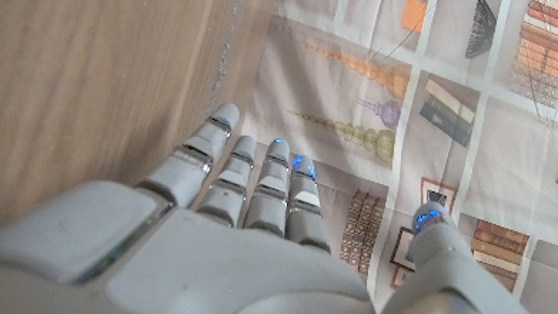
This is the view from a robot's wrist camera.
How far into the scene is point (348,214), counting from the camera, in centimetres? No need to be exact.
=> 57 centimetres
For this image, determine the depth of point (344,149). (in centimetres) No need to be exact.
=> 56 centimetres
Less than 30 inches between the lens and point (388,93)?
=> yes
